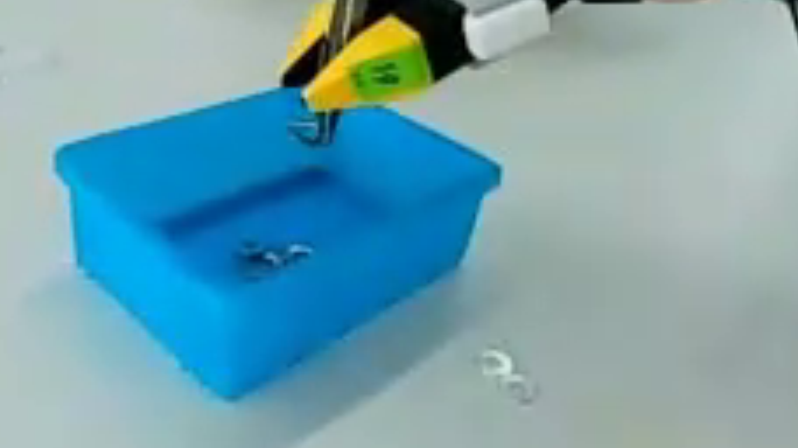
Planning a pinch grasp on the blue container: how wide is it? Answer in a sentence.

Side to side, the width of the blue container is about 177mm.

